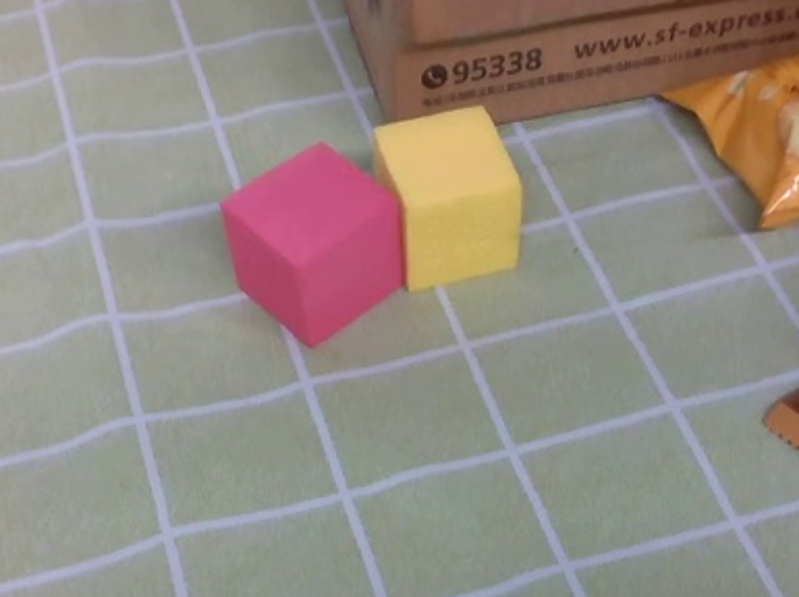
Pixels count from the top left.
<question>Which way, left or right in the camera's view, would the yellow cube seen at x=449, y=166 move if kicked on the side turned away from the pink cube seen at x=314, y=226?</question>
<answer>Left</answer>
<question>Cutting the photo along a vertical line between the yellow cube seen at x=449, y=166 and the pink cube seen at x=314, y=226, which half, left or right, would the yellow cube seen at x=449, y=166 end up in?</question>
<answer>Right</answer>
